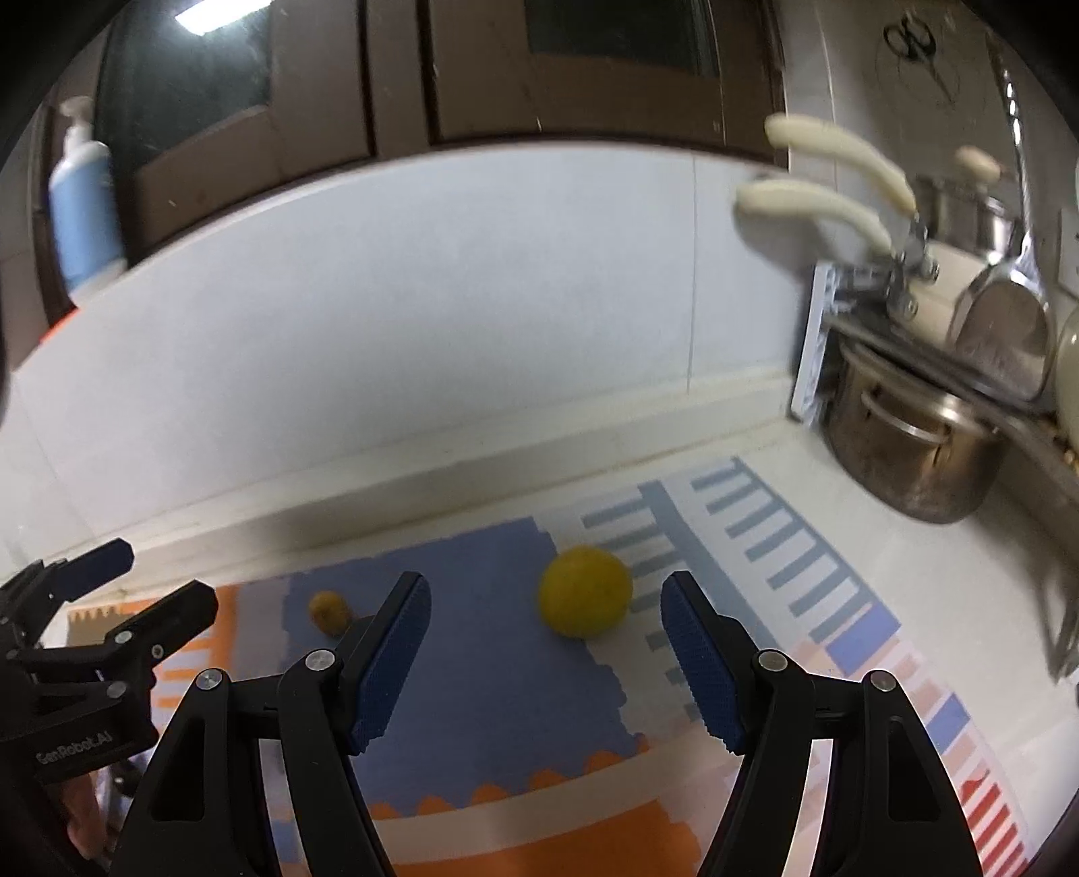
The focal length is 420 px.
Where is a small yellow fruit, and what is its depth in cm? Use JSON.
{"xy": [586, 589], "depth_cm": 19.9}
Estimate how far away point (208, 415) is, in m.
0.217
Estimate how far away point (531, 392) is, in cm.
29.6
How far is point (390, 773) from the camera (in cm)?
15.5
